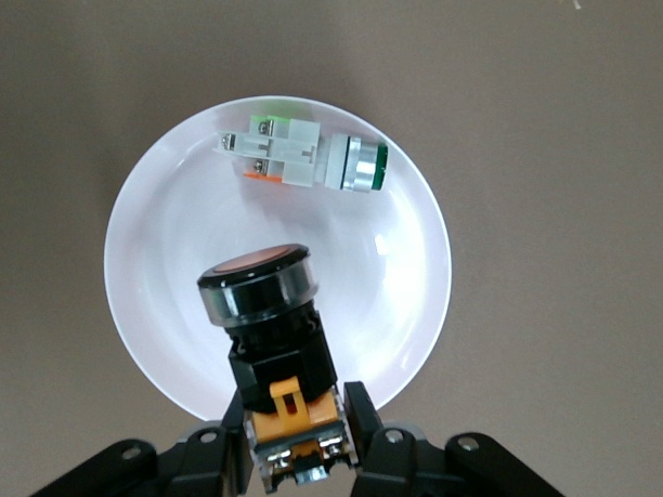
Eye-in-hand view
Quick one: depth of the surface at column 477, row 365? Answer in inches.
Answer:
9.7 in
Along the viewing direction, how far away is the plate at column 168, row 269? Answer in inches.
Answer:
9.4 in
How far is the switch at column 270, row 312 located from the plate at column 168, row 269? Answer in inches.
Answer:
5.6 in
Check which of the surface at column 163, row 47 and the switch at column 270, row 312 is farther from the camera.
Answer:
the surface at column 163, row 47
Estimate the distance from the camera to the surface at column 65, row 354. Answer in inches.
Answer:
9.8 in
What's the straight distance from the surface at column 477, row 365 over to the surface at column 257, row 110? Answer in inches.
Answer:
7.4 in
